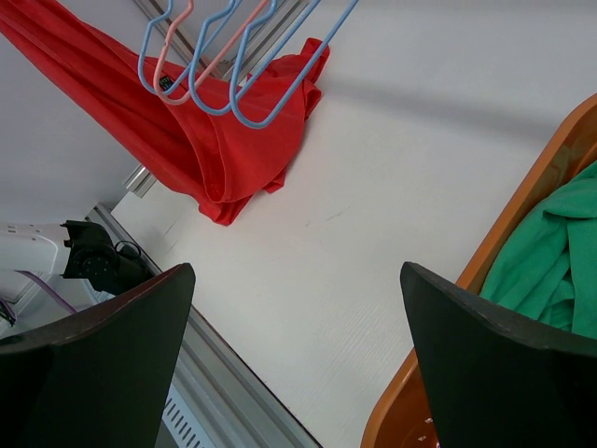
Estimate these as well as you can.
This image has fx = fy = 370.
<question>how far do I still have to push forward to be even with the red garment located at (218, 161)
A) 357 millimeters B) 832 millimeters C) 234 millimeters D) 545 millimeters</question>
<answer>A</answer>
<question>Fingertips to the green cloth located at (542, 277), what's the distance?
A) 198 millimeters B) 111 millimeters</question>
<answer>A</answer>
<question>You're trying to reach the red garment. Move left or right?
A) right B) left</question>
<answer>B</answer>
